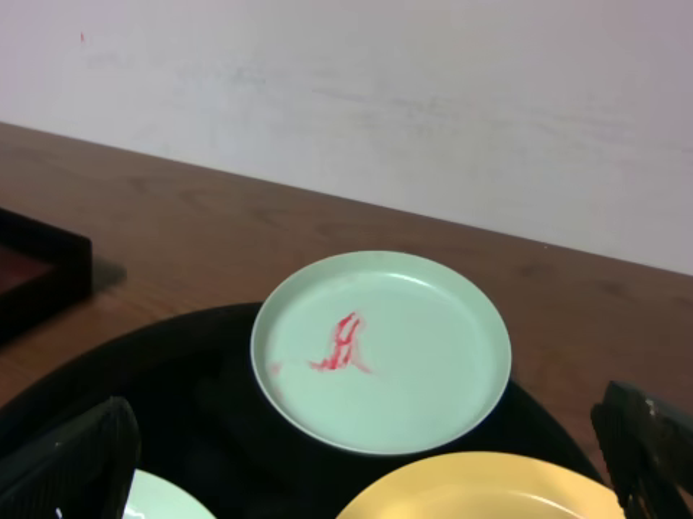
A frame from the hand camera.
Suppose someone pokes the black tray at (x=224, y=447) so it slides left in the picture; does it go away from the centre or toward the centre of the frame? Away from the centre
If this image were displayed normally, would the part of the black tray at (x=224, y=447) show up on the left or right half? Left
